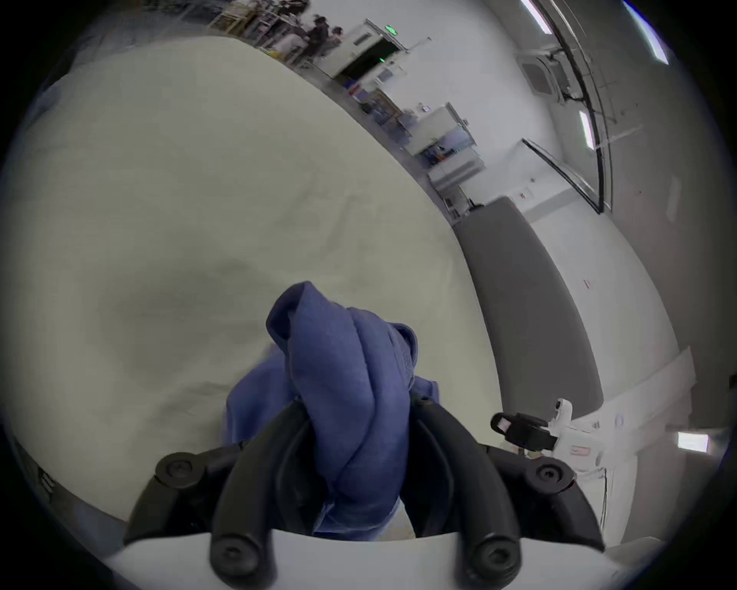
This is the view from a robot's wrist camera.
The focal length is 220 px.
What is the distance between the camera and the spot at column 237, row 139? approximately 11.0 in
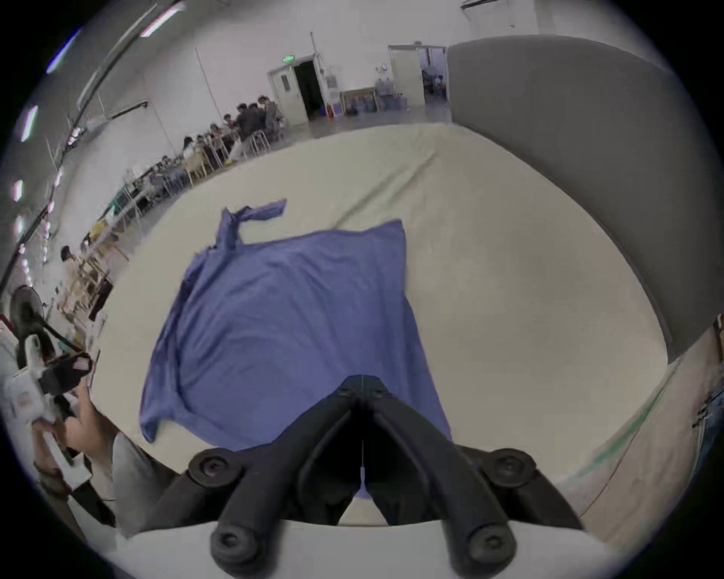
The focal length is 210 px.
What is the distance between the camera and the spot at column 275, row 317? approximately 12.4 in
